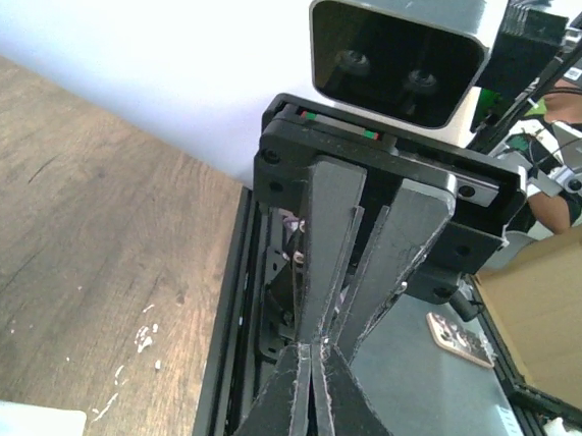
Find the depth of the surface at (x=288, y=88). I'd say 68.2 cm.
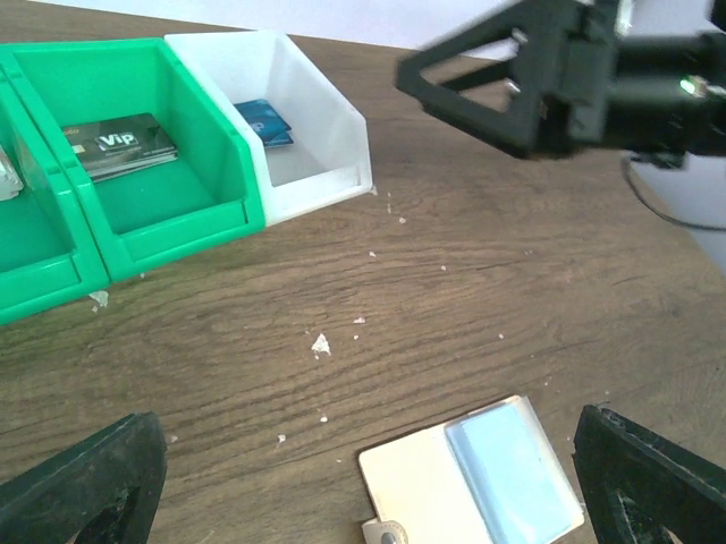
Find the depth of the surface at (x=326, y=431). I'd say 31.5 cm.
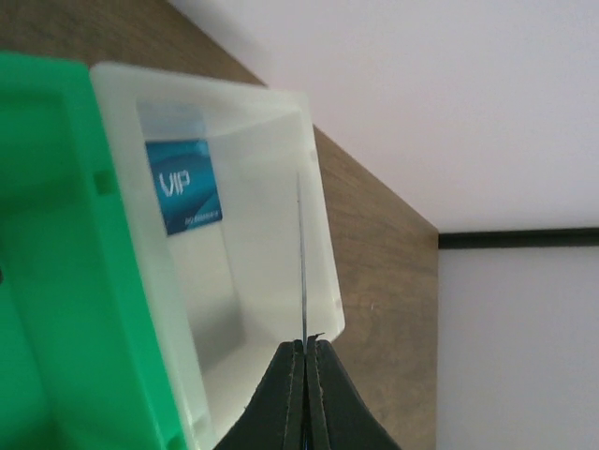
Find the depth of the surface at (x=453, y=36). I'd say 23.0 cm.
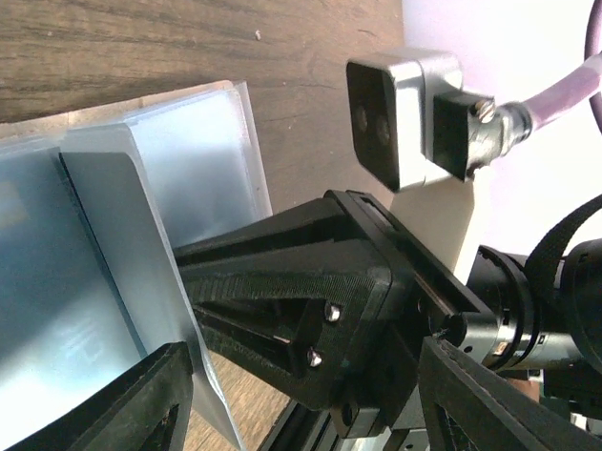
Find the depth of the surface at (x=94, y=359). I'd say 12.0 cm.
